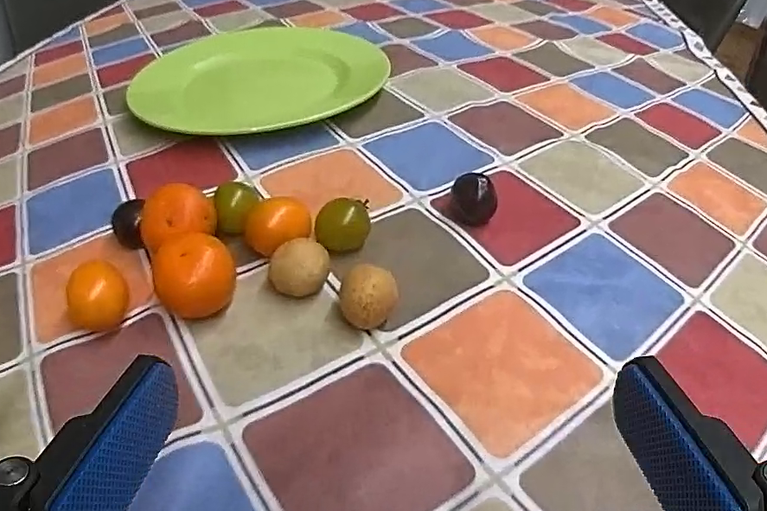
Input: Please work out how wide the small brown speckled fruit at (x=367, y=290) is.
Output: 1.0 in
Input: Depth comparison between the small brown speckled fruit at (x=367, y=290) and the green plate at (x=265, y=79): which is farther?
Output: the green plate
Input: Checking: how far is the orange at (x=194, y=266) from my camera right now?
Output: 8.5 in
